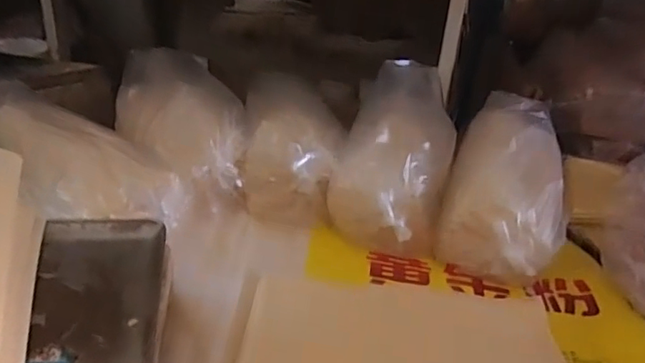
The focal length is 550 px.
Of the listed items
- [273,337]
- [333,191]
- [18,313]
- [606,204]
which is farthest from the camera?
[606,204]

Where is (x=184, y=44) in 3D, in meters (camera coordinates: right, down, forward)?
(-0.368, -0.364, 1.473)

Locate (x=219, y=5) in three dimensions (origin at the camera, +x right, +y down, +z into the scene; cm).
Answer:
(-27.0, -46.0, 144.8)

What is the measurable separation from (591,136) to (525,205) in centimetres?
37.9

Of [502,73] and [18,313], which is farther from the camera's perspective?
[502,73]

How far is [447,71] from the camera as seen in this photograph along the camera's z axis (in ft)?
3.010

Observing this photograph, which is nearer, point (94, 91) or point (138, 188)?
point (138, 188)

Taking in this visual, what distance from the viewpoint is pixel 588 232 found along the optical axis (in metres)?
0.791

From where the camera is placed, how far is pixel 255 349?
57.9 centimetres

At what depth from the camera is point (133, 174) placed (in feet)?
2.016

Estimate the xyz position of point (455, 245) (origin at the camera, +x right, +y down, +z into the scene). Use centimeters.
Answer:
(16.7, 8.1, 69.8)

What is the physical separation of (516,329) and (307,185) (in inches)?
12.22

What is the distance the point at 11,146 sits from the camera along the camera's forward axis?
69.3cm

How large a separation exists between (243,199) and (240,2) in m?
0.878

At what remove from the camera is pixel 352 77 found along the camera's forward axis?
1.457 meters

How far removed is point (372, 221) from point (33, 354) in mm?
411

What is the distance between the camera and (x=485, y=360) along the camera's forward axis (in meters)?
0.573

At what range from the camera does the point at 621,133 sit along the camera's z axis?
0.927 meters

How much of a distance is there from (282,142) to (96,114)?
1.677ft

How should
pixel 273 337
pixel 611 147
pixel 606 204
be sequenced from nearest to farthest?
1. pixel 273 337
2. pixel 606 204
3. pixel 611 147

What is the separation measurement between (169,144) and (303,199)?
0.193 meters

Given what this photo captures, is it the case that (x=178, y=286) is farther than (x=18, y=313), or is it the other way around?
(x=178, y=286)

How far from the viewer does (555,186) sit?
73.6 cm
